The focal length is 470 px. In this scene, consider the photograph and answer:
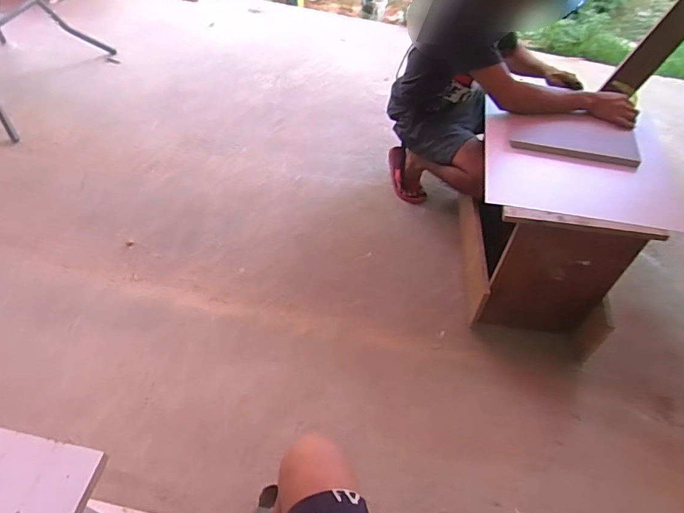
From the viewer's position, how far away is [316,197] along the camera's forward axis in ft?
6.076

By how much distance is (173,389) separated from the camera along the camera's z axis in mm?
1229

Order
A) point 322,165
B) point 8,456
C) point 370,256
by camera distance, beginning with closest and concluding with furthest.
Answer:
point 8,456 < point 370,256 < point 322,165

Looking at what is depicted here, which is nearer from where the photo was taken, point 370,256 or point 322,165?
point 370,256

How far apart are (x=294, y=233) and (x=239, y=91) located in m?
0.981

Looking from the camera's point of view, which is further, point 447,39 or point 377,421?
point 447,39

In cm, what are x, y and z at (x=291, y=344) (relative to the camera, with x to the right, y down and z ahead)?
(-14.8, 25.8, 138.4)

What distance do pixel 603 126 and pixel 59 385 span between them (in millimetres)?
1686

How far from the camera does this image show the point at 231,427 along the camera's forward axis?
3.775ft

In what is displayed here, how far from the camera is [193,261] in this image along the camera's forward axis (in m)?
1.631

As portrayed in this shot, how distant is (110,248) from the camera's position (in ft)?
5.386

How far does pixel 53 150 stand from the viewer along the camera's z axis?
2.026 m

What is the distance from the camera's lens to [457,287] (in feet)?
5.249

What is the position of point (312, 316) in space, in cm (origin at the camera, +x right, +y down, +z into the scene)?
(-9.5, 19.4, 151.2)

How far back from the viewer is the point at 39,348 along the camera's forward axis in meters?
1.317

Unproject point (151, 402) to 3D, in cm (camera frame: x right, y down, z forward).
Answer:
(-49.0, 37.4, 119.5)

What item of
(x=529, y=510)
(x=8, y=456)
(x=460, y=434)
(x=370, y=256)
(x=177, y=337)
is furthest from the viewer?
(x=370, y=256)

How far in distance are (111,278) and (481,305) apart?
1196 millimetres

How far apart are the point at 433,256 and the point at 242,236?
697 mm

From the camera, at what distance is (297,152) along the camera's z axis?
200.7 cm

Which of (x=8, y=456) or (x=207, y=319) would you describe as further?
(x=207, y=319)

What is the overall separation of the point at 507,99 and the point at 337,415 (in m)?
1.077

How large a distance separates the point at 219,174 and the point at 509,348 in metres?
1.273
